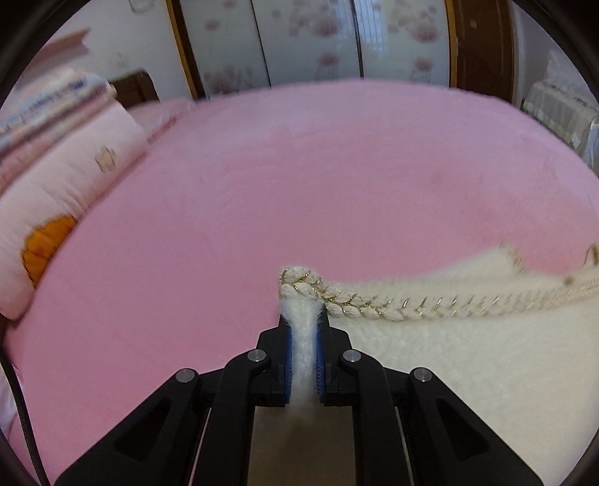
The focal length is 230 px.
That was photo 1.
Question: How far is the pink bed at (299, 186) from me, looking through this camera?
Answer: Around 21.9 centimetres.

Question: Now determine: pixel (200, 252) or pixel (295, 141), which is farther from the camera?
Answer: It would be pixel (295, 141).

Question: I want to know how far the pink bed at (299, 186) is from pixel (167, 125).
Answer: Close to 89.0 centimetres.

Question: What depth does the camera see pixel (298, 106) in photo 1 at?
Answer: 48.9 centimetres, roughly.

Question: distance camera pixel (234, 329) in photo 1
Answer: The camera is 12.9 centimetres from pixel (234, 329) in photo 1.

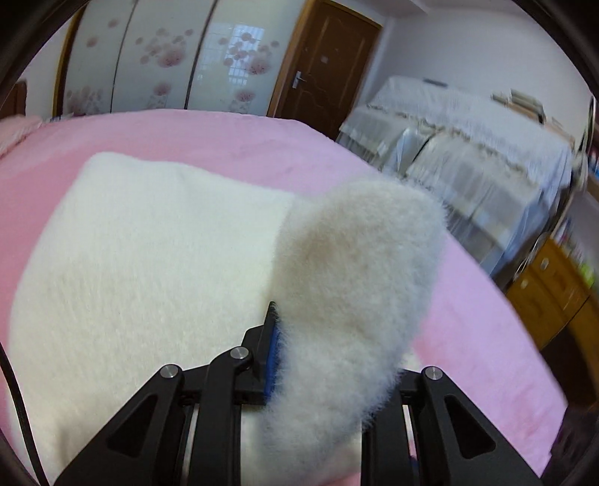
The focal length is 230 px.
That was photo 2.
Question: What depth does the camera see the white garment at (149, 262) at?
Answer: Roughly 15.1 centimetres from the viewpoint.

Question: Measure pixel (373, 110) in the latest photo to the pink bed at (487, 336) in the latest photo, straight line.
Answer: About 166.9 centimetres.

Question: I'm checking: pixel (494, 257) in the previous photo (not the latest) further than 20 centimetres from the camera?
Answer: no

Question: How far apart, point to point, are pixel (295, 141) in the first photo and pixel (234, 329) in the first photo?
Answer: Close to 27.8 centimetres.

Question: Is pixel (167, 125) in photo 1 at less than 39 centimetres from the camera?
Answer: no

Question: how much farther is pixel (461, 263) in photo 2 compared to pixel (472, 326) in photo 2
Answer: Roughly 12.9 centimetres farther from the camera.

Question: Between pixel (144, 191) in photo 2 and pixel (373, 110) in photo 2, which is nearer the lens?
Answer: Pixel (144, 191) in photo 2, by the look of it.

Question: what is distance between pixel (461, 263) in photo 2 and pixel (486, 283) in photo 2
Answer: Just about 7.0 centimetres.

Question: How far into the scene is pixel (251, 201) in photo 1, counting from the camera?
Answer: It's 21.7 centimetres away.

